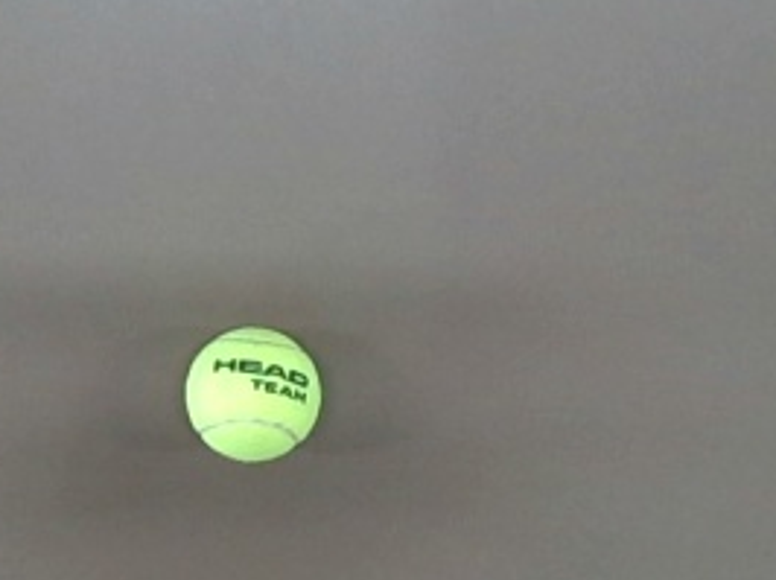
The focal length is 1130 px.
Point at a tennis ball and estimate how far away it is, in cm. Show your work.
Pixel: (252, 383)
Opposite edges: (204, 346), (299, 440)
Span in pixels = √((299 - 204)² + (440 - 346)²) = 134 px
Real span ≈ 6.5 cm
Distance from the camera = focal length × real span / span in pixels = 1130 × 6.5 / 134 = 54.8 cm
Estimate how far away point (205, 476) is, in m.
0.60
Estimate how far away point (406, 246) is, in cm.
57.7
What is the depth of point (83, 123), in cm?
56.6
